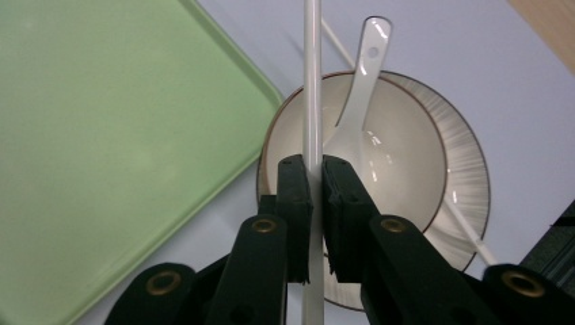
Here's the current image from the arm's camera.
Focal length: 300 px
how far apart the plate at pixel (467, 168) and the white spoon at pixel (355, 102)
In cm, please.
Answer:
12.2
depth of the plate at pixel (467, 168)
In cm, please.
Answer:
23.7
What depth does the camera see the bowl at pixel (408, 155) at? In cm, please.
Answer:
20.8
